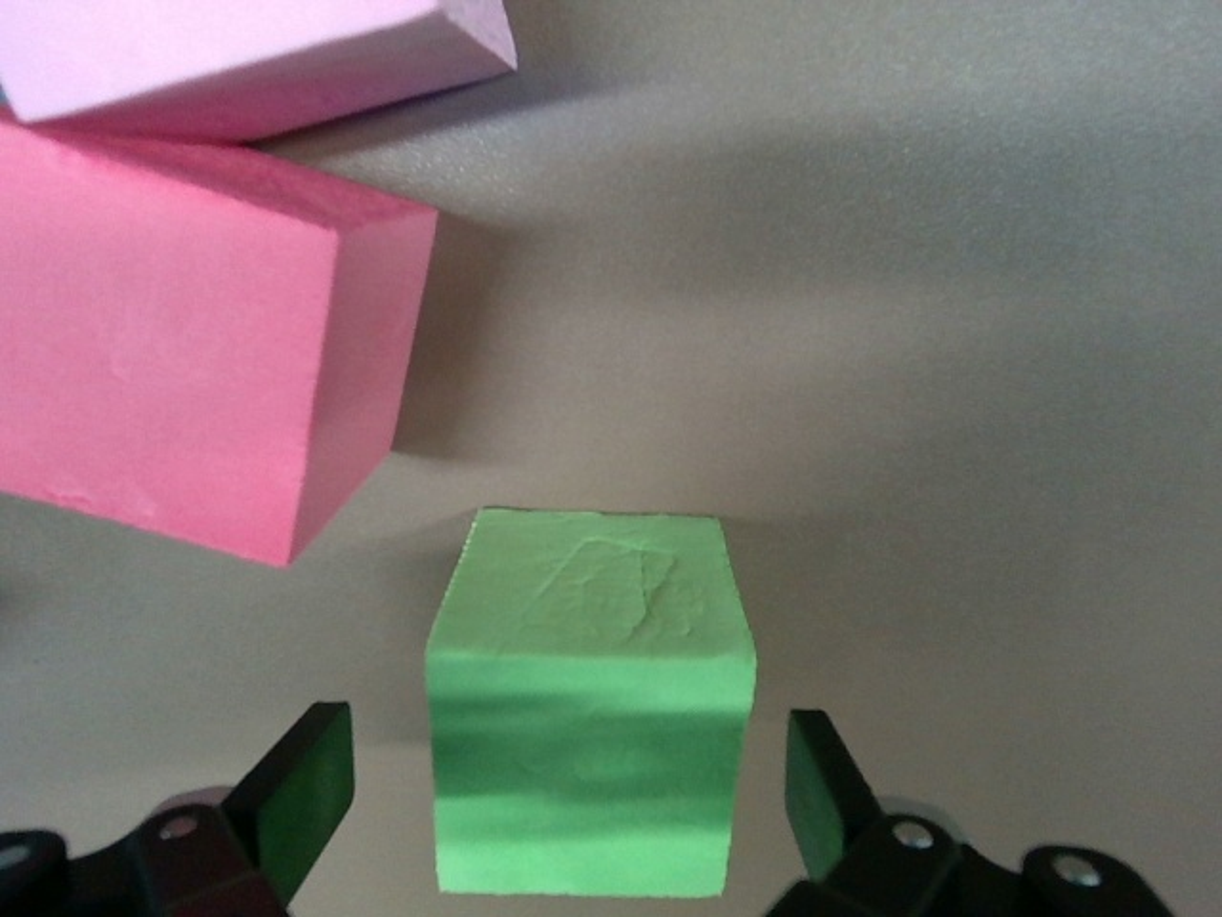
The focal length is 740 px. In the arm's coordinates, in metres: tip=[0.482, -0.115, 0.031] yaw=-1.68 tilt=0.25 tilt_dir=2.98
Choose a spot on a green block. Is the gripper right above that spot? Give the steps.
Green block: pixel (589, 707)
Where the gripper would land: (570, 746)
Offset right in the image ≈ 0.006 m
Offset up in the image ≈ 0.028 m
Image right, in the arm's axes = (cos(yaw), sin(yaw)) = (cos(-1.68), sin(-1.68)) = (-0.109, -0.994)
Image up, in the arm's axes = (-sin(yaw), cos(yaw)) = (0.994, -0.109)
Move = offset right * image right + offset up * image up = 0.006 * (-0.109, -0.994) + 0.028 * (0.994, -0.109) = (0.027, -0.009) m
Goal = tip + move = (0.482, -0.115) + (0.027, -0.009) = (0.509, -0.124) m
Length of the move = sqrt(0.027^2 + (-0.009)^2) = 0.028 m
Lined up (within 0.02 m)? 0.028 >= 0.02, so no
